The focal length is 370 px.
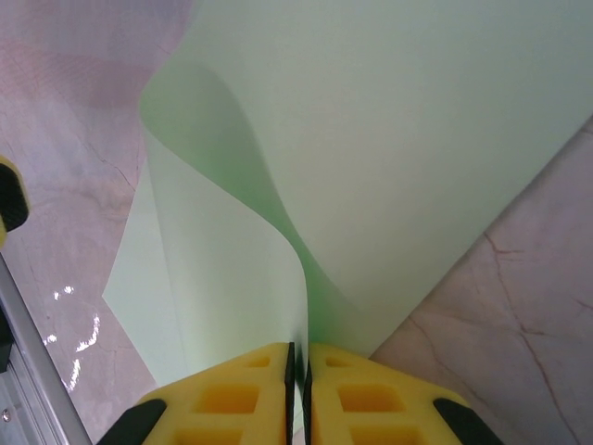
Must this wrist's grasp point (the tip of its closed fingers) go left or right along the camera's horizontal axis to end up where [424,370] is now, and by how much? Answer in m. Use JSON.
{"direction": "right", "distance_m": 0.027}

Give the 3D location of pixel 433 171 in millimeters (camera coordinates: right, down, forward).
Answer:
(27, -10, 70)

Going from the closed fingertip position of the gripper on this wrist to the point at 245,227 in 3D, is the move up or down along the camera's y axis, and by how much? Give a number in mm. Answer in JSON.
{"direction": "up", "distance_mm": 34}

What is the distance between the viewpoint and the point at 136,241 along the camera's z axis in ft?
0.448

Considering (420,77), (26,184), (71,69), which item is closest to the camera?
(420,77)

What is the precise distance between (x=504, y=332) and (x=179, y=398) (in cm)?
6.0

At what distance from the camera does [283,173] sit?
90 mm

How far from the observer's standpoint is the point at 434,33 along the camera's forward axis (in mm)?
66

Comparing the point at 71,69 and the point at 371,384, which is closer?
the point at 371,384

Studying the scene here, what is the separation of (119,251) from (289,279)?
8.6 centimetres

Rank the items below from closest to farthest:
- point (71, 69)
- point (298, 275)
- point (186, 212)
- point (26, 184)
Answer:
point (298, 275) → point (186, 212) → point (71, 69) → point (26, 184)

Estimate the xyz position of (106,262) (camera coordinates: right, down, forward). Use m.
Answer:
(-0.080, 0.017, 0.155)

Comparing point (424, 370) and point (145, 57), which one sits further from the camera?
point (145, 57)

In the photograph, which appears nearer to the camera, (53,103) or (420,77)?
(420,77)

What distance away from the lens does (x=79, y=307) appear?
18.0 cm

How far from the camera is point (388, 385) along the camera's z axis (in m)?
0.068

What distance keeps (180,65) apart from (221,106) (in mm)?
22

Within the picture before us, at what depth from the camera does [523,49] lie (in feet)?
0.191

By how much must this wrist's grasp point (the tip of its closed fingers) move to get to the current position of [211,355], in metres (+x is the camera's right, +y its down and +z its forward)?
(-0.028, 0.008, 0.027)

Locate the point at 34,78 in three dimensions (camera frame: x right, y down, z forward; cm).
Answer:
(-12.1, -6.8, 16.9)

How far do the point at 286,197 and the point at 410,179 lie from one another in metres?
0.031

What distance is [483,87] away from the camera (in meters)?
0.062

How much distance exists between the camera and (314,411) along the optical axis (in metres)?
0.063

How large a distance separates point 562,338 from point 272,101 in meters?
0.076

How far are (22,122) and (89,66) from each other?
0.258 ft

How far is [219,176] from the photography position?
0.104 metres

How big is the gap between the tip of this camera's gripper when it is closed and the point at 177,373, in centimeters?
6.4
